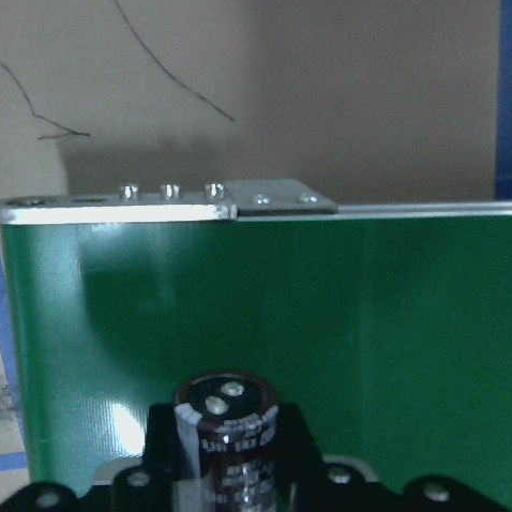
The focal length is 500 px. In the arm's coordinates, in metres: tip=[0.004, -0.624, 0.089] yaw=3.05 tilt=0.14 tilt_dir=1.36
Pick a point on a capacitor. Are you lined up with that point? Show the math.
Capacitor: at (226, 437)
Going straight down, the gripper lands at: (222, 434)
Error right in the image ≈ 0.000 m
Error up in the image ≈ 0.016 m
Image right, in the arm's axes = (cos(yaw), sin(yaw)) = (cos(3.05), sin(3.05)) = (-0.996, 0.091)
Image up, in the arm's axes = (-sin(yaw), cos(yaw)) = (-0.091, -0.996)
Move = error right * image right + error up * image up = 0.000 * (-0.996, 0.091) + 0.016 * (-0.091, -0.996) = (-0.001, -0.016) m
Target = tip + move = (0.004, -0.624) + (-0.001, -0.016) = (0.003, -0.640) m
Length of the move = sqrt((-0.001)^2 + (-0.016)^2) = 0.016 m
Lined up (within 0.02 m)? 0.016 < 0.02, so yes
